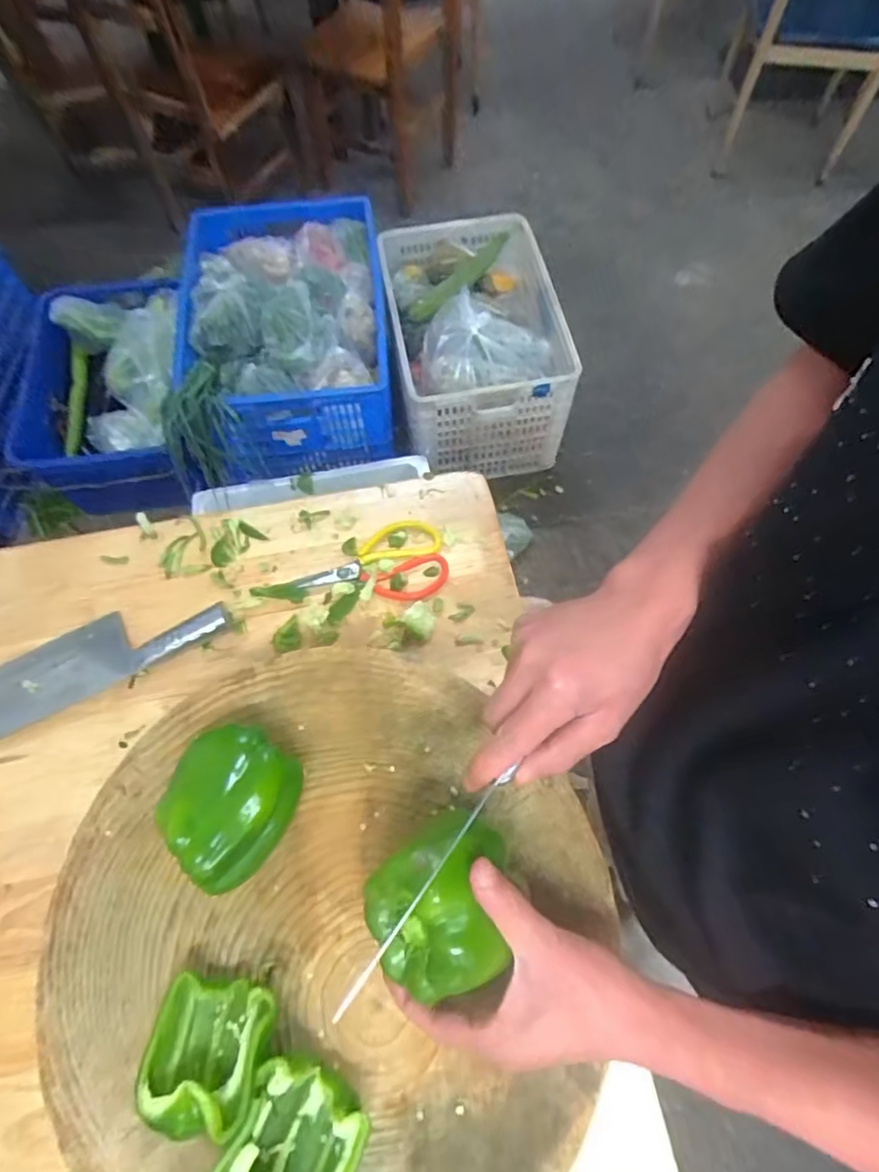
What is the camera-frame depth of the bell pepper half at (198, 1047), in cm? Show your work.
Edge pixels: (235, 977), (177, 1141)
Real span parallel to the image plane ≈ 11.3 cm
Apparent span = √((235 - 177)² + (1141 - 977)²) = 174 px
Focal length ≈ 580 px
Depth = focal length · real span / apparent span = 580 · 11.3 / 174 = 37.7 cm
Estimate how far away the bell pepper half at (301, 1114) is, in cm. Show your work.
Edge pixels: (228, 1145), (366, 1144)
Real span parallel to the image plane ≈ 8.5 cm
Apparent span = √((366 - 228)² + (1145 - 1144)²) = 138 px
Depth = focal length · real span / apparent span = 580 · 8.5 / 138 = 35.7 cm
